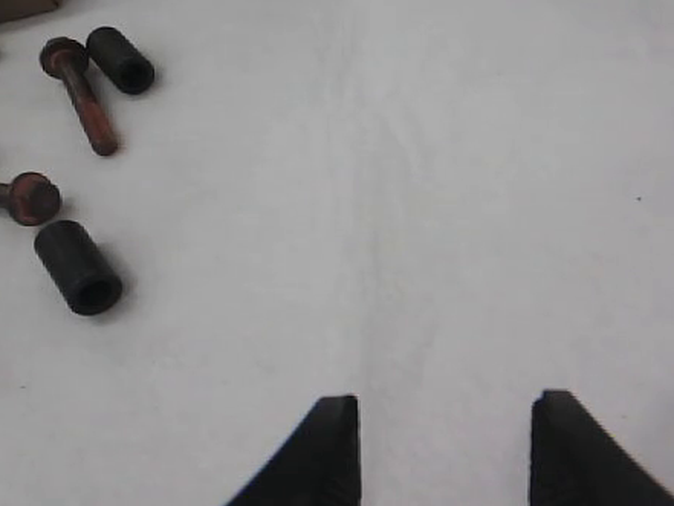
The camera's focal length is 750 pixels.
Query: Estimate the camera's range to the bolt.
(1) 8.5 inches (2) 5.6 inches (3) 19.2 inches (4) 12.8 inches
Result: 4
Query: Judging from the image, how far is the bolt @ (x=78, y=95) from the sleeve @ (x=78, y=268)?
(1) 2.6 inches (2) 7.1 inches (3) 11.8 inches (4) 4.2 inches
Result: 4
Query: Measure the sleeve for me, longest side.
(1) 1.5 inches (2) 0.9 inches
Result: 1
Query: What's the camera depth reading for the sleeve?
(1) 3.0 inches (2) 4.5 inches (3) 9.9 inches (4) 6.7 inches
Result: 3
